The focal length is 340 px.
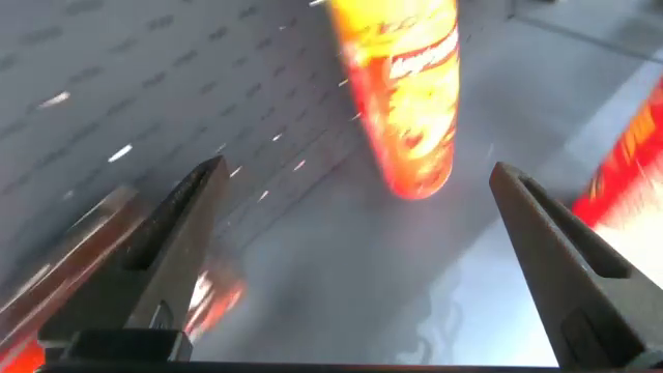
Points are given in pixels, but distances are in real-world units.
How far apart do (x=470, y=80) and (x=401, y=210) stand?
18.0cm

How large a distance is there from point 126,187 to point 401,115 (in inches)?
7.76

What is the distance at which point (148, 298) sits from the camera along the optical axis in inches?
2.93

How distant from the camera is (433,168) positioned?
0.29 m

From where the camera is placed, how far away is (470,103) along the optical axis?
36.5 cm

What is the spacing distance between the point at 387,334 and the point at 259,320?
0.369ft

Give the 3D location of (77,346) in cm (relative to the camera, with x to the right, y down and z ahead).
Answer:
(-4.6, 2.8, 6.2)

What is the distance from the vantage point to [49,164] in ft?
0.64

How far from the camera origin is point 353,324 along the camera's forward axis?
277 mm

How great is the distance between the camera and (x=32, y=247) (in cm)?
21.7

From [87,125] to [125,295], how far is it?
17.2 cm

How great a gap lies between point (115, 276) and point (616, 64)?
48.0 cm

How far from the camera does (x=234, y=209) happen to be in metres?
0.31

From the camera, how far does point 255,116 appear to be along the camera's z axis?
270mm

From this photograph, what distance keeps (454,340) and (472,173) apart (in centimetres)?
15.2

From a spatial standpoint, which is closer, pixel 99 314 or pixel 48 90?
pixel 99 314

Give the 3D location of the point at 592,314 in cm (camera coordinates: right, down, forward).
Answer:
(5.9, 2.7, 7.6)

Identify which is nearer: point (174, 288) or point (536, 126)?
point (174, 288)

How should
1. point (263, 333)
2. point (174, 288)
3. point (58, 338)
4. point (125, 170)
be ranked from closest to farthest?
point (58, 338) < point (174, 288) < point (125, 170) < point (263, 333)

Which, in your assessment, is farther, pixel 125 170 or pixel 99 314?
pixel 125 170

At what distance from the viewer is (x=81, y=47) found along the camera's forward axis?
0.17 meters

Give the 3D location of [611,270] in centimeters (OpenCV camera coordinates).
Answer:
(6.7, 1.8, 8.1)

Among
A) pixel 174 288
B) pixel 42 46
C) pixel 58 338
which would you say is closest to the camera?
pixel 58 338
